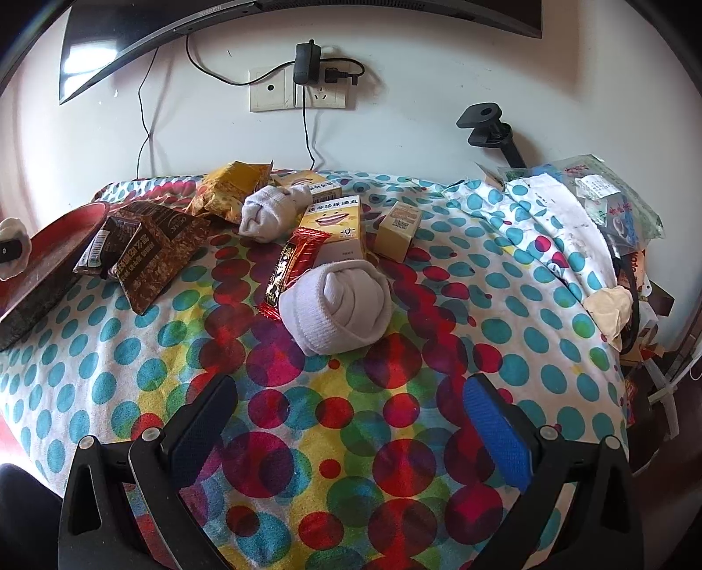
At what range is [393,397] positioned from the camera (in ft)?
0.43

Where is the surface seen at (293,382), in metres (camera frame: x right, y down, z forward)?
(-0.030, 0.045, 0.136)

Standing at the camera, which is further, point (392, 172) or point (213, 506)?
point (392, 172)

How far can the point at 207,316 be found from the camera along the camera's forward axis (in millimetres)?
169

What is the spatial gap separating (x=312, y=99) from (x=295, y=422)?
454 millimetres

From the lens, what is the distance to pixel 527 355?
0.502 feet

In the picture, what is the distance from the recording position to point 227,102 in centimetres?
35.6

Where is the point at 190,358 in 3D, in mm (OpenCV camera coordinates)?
(-96, 36, 140)

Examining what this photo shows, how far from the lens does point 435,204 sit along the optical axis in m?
0.34

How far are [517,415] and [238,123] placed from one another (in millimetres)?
542

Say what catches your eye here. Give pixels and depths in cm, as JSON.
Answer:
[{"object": "red candy wrapper", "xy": [294, 267], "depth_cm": 16.1}, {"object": "smaller pale box", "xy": [397, 232], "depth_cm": 21.0}, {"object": "dotted cloth", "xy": [351, 438], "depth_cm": 11.4}, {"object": "wall socket", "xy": [298, 89], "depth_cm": 34.1}, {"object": "yellow box", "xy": [340, 228], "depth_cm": 19.0}]

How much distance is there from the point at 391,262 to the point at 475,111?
31.5 cm

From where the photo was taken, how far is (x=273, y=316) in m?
0.17

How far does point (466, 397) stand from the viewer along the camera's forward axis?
0.10 meters

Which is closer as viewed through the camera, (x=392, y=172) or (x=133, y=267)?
(x=133, y=267)

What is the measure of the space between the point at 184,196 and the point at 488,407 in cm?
46.5

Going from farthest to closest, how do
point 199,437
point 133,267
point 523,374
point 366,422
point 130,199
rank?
1. point 130,199
2. point 133,267
3. point 523,374
4. point 366,422
5. point 199,437

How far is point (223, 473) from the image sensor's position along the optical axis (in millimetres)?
95
